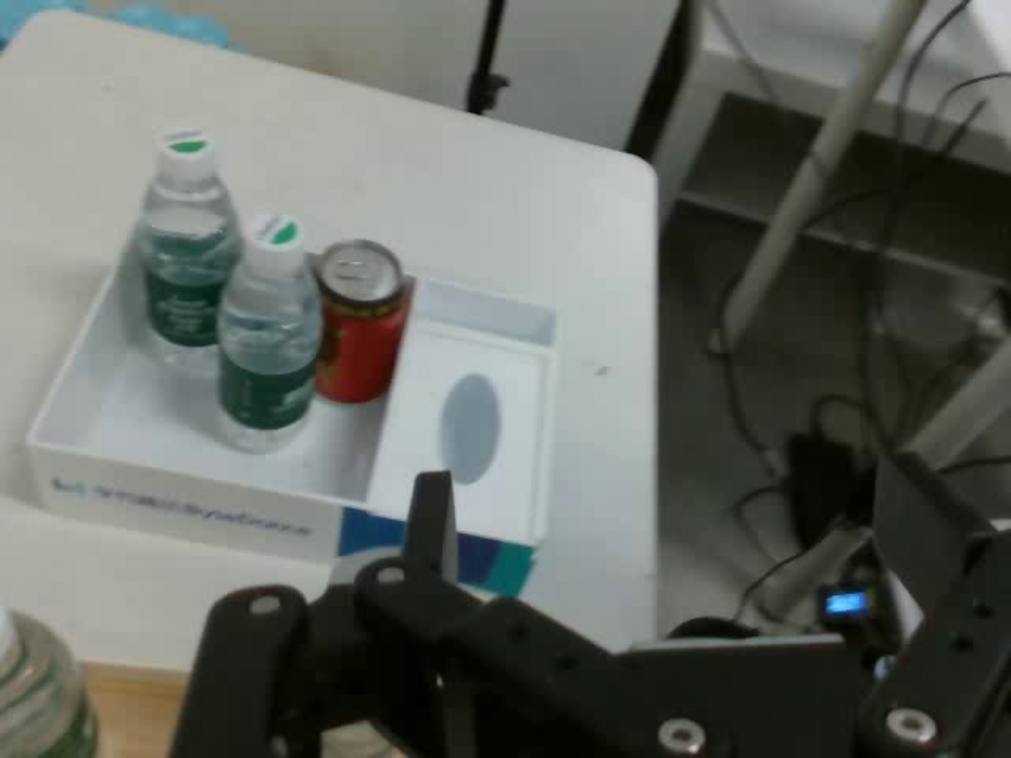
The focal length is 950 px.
1. If a slot were just wide enough for the white cap at x=275, y=251 to pass through, could the bottle at x=272, y=315 pass through it too?
No
2. Suppose the length of the bottle at x=272, y=315 minus the length of the white cap at x=275, y=251 came out above zero. Must something have gone wrong?
No
3. For the slowest grab of the box at x=131, y=466, should the gripper parked at the right or left edge of the picture be used?
Right
